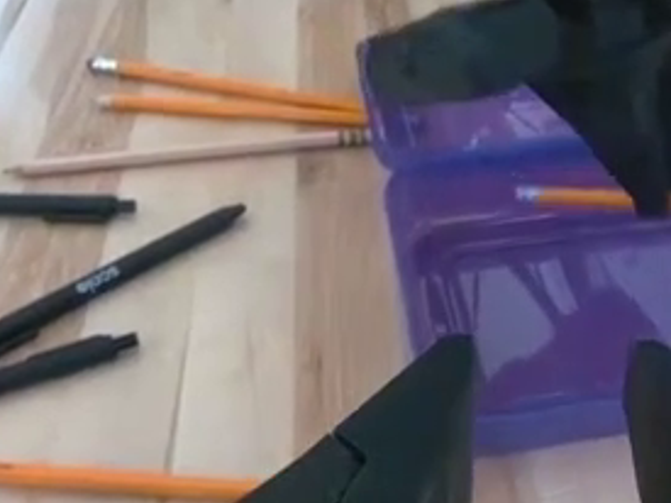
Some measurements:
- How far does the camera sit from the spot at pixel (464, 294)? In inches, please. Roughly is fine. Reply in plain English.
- The camera sees the spot at pixel (464, 294) at a depth of 14 inches.
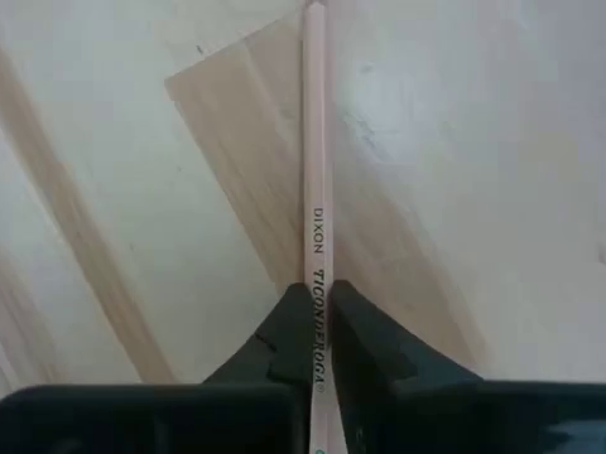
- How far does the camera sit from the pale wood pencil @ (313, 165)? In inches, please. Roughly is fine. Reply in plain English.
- The camera sees the pale wood pencil @ (313, 165) at a depth of 4 inches.
